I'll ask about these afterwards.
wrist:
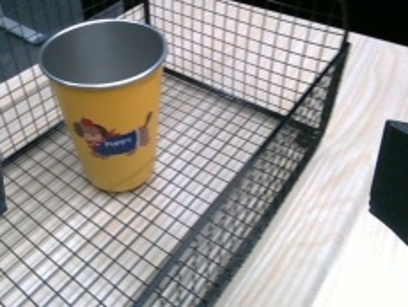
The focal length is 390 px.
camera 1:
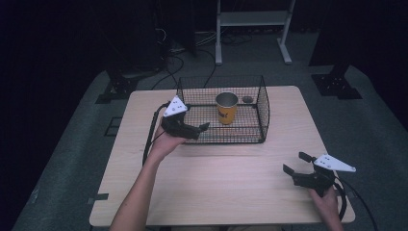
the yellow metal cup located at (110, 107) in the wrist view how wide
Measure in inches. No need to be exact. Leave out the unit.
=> 3
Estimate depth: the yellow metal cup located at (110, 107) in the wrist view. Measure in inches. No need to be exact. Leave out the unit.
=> 9
